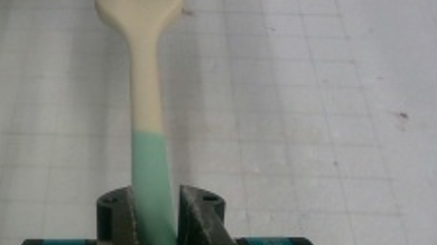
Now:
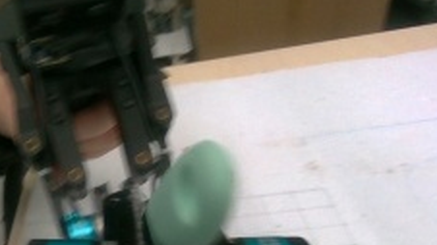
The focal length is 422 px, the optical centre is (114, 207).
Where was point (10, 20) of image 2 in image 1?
out of view
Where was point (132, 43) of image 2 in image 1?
out of view
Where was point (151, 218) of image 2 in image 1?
moved
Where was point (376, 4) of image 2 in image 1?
out of view
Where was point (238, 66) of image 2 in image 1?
out of view
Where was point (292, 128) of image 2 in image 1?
out of view
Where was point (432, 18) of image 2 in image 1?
out of view
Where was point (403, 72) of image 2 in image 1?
out of view
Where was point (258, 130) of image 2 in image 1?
out of view
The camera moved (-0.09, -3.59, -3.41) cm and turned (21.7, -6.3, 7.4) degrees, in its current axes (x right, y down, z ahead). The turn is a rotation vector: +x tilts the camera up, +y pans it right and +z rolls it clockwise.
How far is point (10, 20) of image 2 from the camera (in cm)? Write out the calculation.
In image 1: out of view, so can't triangulate
Depth ≈ 19.9 cm
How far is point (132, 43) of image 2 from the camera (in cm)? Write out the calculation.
In image 1: out of view, so can't triangulate
Depth ≈ 19.7 cm
